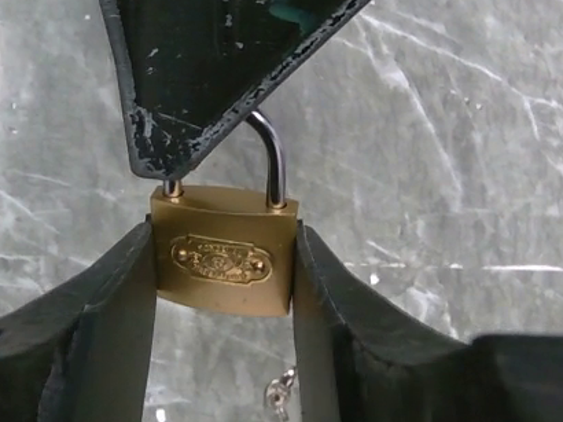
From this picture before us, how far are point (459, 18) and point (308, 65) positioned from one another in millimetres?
107

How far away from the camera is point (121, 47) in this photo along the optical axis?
10.3cm

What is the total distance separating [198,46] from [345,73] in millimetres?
228

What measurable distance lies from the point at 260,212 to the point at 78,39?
0.630 feet

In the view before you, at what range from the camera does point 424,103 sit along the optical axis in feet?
1.096

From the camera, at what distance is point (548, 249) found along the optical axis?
368 mm

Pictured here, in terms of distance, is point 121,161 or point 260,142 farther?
point 260,142

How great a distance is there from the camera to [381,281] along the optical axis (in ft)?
1.085

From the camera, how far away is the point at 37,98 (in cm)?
26.4

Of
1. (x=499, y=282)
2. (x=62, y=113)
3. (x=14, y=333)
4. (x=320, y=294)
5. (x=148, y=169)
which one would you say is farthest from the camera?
(x=499, y=282)

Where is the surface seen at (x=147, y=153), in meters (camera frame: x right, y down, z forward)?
(-0.029, -0.013, 0.116)

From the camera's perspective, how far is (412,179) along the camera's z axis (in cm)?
33.4

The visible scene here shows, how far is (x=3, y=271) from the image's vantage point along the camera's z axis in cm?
26.4

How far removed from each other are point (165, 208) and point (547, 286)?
1.037 ft

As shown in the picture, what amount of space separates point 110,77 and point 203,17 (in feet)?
0.644

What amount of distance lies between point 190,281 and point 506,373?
0.367 feet

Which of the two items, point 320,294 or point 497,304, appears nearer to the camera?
point 320,294

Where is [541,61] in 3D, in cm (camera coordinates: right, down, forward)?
(17.1, -9.9, 36.0)

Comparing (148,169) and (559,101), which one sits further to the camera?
(559,101)

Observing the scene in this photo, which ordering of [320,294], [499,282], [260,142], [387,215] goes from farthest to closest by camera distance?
1. [499,282]
2. [387,215]
3. [260,142]
4. [320,294]

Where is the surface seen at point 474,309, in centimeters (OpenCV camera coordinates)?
(12.0, 6.1, 35.2)

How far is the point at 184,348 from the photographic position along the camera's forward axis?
0.968 feet

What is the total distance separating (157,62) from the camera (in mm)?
104
